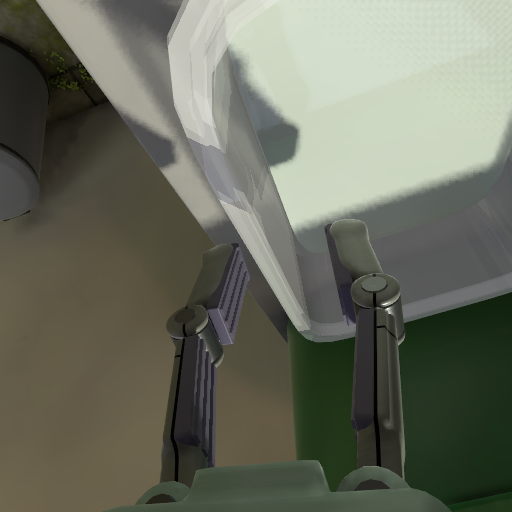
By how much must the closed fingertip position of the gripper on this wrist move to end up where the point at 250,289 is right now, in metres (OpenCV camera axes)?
(-0.013, 0.015, 0.135)

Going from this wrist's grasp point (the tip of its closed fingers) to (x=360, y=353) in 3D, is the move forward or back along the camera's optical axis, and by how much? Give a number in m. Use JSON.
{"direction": "back", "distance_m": 0.045}

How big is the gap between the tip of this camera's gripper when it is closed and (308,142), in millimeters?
50

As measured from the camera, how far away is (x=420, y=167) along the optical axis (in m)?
0.167

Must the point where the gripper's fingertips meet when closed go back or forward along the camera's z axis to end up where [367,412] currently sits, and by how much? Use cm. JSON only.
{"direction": "back", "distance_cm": 5.7}

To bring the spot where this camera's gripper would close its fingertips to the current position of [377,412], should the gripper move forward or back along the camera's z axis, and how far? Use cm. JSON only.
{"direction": "back", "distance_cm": 5.8}

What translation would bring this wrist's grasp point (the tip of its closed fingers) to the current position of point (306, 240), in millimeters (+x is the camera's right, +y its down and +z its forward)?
(16, -14, 69)

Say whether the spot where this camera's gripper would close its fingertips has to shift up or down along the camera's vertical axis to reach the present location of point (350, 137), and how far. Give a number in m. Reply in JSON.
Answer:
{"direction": "up", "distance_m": 0.049}

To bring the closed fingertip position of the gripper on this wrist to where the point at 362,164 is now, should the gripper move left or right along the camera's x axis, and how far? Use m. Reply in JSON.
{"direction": "right", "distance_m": 0.033}

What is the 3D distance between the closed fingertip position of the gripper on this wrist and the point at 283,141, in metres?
0.048

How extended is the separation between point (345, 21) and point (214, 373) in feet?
0.329

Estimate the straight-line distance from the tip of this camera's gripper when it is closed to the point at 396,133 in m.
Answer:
0.069

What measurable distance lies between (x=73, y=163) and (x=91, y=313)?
45.1 centimetres

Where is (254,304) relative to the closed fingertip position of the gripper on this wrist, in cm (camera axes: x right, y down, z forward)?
(-1.2, 8.0, 58.8)

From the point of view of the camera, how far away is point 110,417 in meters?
0.691

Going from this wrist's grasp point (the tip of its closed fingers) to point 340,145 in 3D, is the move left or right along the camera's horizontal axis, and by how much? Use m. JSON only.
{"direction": "right", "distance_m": 0.022}

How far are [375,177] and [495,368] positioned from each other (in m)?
0.129

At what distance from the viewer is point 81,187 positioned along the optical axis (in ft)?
3.250

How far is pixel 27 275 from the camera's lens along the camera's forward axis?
0.901m

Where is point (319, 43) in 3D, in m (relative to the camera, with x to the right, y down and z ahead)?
(0.018, -0.059, 0.112)
